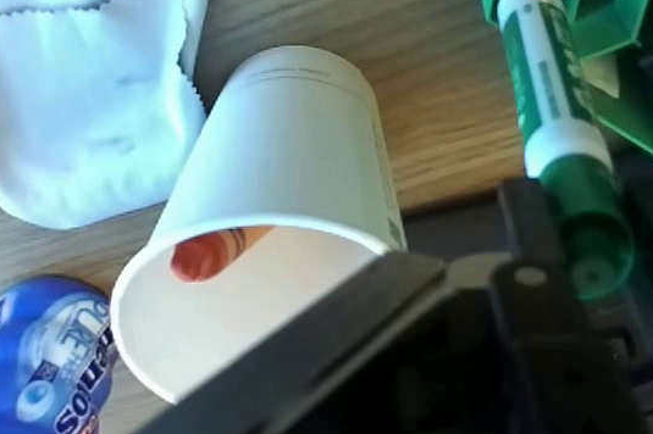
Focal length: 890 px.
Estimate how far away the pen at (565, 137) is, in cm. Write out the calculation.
Actual span ≈ 1.6 cm
Opposite edges: (524, 150), (599, 128)
Span in pixels = √((599 − 524)² + (150 − 128)²) = 78 px
Depth = focal length × actual span ÷ span in pixels = 890 × 1.6 ÷ 78 = 18.3 cm
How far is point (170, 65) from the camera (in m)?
0.302
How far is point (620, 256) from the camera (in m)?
0.155
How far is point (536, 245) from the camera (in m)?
0.137
